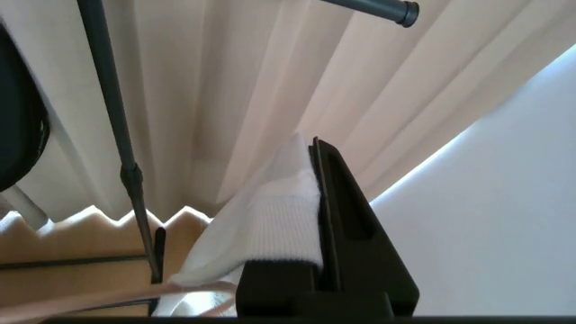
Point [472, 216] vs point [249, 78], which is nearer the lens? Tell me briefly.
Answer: The nearer one is point [249, 78].
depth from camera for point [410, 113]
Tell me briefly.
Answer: The depth is 82.0cm.
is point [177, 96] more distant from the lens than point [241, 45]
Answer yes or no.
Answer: yes
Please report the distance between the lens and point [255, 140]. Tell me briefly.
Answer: Close to 87.4cm.
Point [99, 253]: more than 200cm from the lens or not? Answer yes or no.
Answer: no
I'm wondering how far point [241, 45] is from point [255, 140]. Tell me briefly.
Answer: Roughly 34.0cm.
